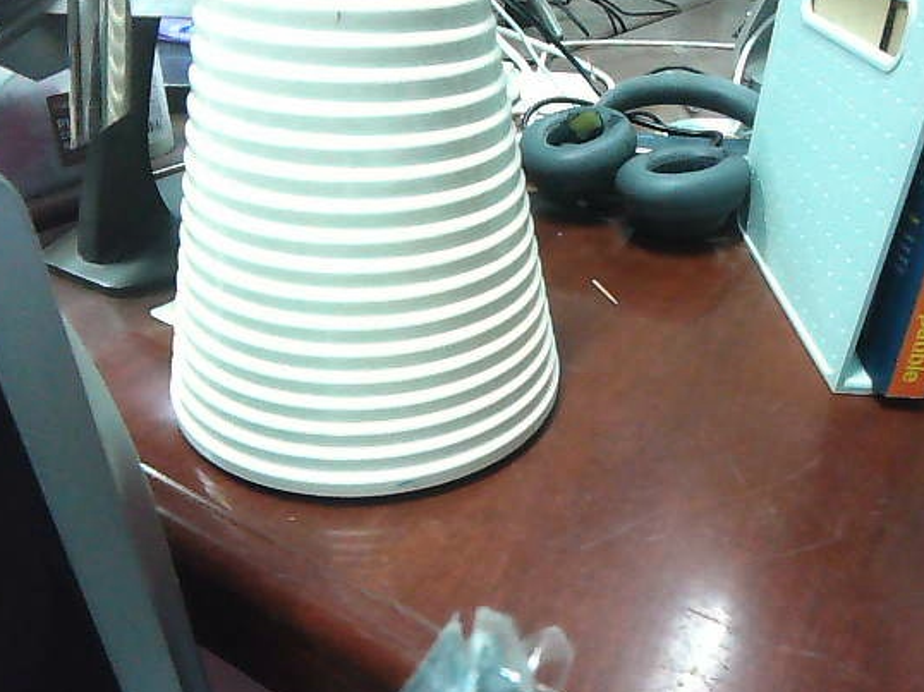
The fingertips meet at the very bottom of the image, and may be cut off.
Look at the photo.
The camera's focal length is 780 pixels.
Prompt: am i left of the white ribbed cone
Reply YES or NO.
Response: NO

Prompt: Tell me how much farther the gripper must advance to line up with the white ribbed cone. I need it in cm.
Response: About 18.8cm

